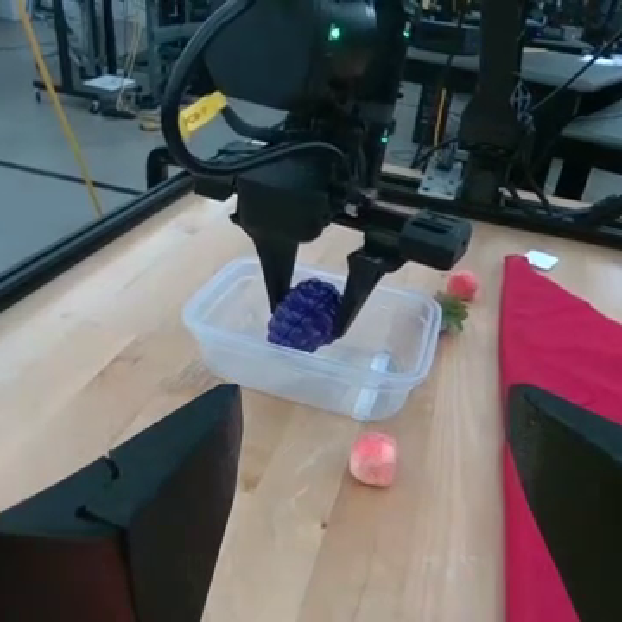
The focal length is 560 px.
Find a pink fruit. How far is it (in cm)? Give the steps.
Pixel: (372, 458)
Endpoints: (373, 432), (373, 486)
Span in the image = 486 - 432 = 54 px
Physical span: about 3.1 cm
Depth = focal length * physical span / span in the image = 560 * 3.1 / 54 = 32.1 cm
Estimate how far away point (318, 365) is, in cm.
35.4
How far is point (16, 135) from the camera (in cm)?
353.1
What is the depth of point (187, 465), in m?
0.077
